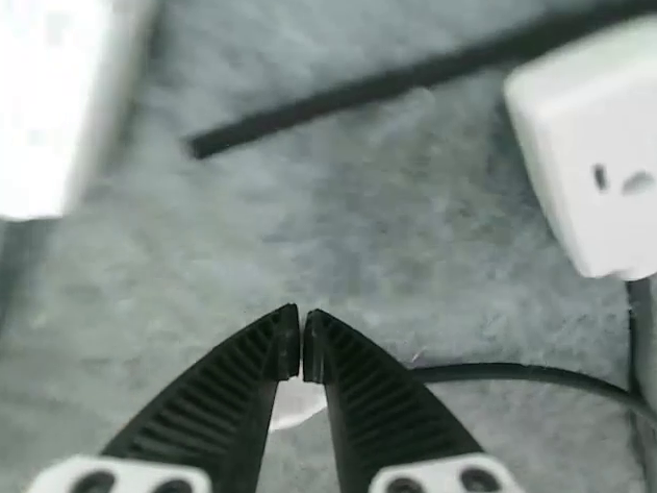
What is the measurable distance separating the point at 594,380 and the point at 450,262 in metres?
0.065

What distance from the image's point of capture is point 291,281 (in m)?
0.130

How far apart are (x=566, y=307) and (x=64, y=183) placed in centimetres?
12.8

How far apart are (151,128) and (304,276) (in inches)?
2.08

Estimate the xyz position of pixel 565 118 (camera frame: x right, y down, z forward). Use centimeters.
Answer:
(4.2, -2.3, 8.3)

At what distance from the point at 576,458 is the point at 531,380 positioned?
0.044 m

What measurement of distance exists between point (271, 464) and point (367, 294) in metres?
0.083

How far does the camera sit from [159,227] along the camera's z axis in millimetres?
122

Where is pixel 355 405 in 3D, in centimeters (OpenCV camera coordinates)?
(0.5, 3.2, 9.4)

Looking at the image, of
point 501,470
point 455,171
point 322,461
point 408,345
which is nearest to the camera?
point 501,470

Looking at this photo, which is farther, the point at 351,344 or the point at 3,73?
the point at 351,344

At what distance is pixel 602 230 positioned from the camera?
0.097 metres

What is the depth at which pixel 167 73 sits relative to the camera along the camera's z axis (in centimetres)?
10.3

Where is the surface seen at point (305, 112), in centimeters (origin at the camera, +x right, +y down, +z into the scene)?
(-0.5, -2.9, 10.1)

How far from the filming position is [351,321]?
13.6cm

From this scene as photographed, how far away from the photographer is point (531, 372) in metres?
0.142

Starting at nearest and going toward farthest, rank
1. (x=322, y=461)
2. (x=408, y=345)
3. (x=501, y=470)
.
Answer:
(x=501, y=470) → (x=408, y=345) → (x=322, y=461)

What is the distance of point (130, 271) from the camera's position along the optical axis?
5.11 inches

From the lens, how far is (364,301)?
0.132 metres

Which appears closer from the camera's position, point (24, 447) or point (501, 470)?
point (501, 470)

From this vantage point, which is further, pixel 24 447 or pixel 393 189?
pixel 24 447

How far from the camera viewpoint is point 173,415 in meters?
0.088

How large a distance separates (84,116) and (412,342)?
102 mm
